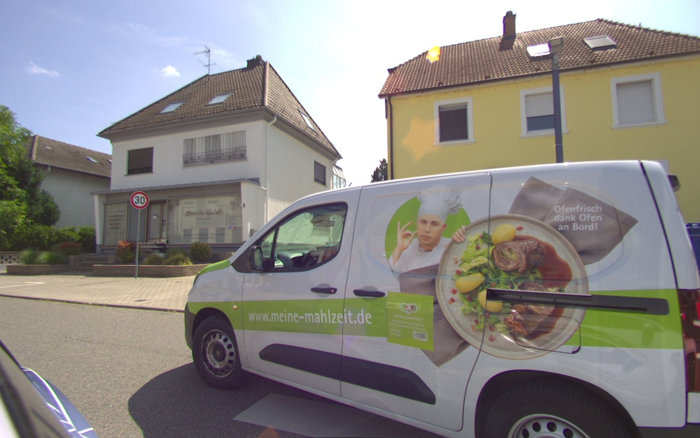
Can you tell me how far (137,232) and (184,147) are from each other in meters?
5.10

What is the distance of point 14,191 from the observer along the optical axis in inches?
808

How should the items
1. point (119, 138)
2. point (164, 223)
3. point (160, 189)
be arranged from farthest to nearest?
point (119, 138), point (164, 223), point (160, 189)

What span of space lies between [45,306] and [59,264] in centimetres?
958

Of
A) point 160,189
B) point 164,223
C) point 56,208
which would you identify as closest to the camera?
point 160,189

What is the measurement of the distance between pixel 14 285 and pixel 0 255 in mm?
10193

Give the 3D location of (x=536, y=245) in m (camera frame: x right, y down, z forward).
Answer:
(0.97, 0.14, 1.85)

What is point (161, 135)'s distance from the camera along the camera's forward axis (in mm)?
19726

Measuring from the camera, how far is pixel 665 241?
61.2 inches

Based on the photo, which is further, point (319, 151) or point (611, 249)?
point (319, 151)

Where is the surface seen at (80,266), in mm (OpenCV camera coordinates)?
(-11317, 2050, 15604)

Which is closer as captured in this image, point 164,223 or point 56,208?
point 164,223

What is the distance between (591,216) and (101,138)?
2469cm

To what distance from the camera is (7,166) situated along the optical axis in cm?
2206

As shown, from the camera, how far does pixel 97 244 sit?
23715 mm

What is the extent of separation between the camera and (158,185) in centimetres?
1965

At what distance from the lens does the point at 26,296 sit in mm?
8953

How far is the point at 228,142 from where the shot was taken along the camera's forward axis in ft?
60.4

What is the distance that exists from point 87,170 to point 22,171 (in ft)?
15.6

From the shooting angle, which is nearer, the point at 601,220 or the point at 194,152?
the point at 601,220

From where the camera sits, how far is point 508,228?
76.7 inches

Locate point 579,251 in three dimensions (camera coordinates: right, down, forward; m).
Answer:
(1.12, 0.16, 1.73)

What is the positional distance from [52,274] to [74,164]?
14.6 metres
